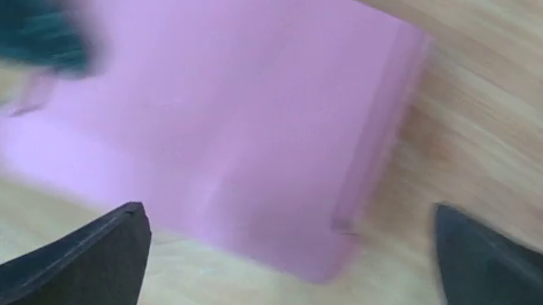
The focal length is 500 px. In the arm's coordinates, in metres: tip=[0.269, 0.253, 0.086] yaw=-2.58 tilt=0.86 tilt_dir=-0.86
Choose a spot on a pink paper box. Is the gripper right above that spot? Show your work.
Pink paper box: at (231, 119)
Where the gripper would land: (292, 204)
Error right in the picture ~ -0.022 m
Error up in the picture ~ 0.031 m
Picture right, in the arm's axes = (cos(yaw), sin(yaw)) = (cos(-2.58), sin(-2.58)) = (-0.846, -0.533)
Picture up, in the arm's axes = (-sin(yaw), cos(yaw)) = (0.533, -0.846)
Move = error right * picture right + error up * picture up = -0.022 * (-0.846, -0.533) + 0.031 * (0.533, -0.846) = (0.035, -0.014) m
New position = tip + move = (0.269, 0.253) + (0.035, -0.014) = (0.304, 0.239) m
Length of the move = sqrt(0.035**2 + (-0.014)**2) = 0.038 m
Lined up (within 0.02 m)? 0.038 >= 0.02, so no
